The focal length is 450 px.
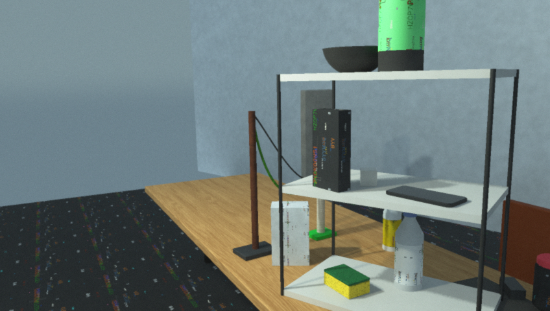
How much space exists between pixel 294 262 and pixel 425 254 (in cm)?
39.1

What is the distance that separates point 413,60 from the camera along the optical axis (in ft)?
2.83

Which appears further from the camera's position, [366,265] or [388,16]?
[366,265]

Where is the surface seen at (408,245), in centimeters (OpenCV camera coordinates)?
(31.0, 21.0, 105.2)

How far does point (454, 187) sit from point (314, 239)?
569 millimetres

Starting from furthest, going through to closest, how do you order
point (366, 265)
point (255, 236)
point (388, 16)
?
point (255, 236), point (366, 265), point (388, 16)

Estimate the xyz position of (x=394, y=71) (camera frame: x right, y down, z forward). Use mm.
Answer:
(226, -159, 855)

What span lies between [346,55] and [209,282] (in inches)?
83.12

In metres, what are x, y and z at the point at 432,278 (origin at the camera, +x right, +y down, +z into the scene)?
(0.396, 0.310, 1.134)

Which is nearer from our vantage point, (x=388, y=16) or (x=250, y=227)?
(x=388, y=16)

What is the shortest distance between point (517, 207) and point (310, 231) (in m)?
1.59

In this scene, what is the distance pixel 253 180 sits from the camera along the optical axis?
4.330 ft

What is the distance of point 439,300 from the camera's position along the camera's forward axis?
3.356ft

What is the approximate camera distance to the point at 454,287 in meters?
1.09

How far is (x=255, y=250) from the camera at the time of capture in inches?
53.06

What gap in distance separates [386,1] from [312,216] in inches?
39.44

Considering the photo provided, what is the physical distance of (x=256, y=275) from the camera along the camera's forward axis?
121.0 centimetres

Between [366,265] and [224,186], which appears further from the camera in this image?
[224,186]

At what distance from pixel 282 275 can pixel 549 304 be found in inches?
23.10

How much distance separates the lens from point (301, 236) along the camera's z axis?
1.25 meters

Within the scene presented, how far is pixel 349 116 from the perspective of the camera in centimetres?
97.1

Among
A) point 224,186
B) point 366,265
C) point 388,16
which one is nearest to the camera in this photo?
point 388,16

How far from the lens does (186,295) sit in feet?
8.45
